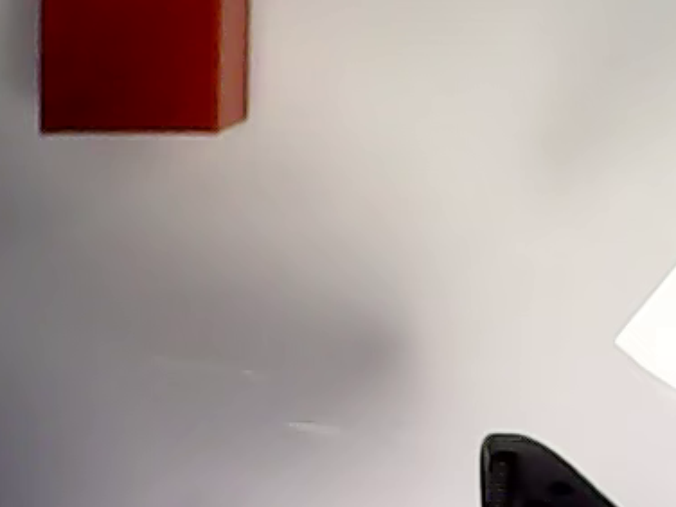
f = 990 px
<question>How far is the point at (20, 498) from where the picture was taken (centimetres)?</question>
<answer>14.3 centimetres</answer>
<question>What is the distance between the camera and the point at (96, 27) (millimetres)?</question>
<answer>107 millimetres</answer>
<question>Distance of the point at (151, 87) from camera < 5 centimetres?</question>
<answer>nope</answer>
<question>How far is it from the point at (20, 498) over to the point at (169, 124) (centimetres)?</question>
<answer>7.0 centimetres</answer>
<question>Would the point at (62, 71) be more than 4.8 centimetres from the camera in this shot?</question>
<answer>yep</answer>
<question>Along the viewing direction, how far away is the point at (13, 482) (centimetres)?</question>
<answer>14.3 centimetres</answer>
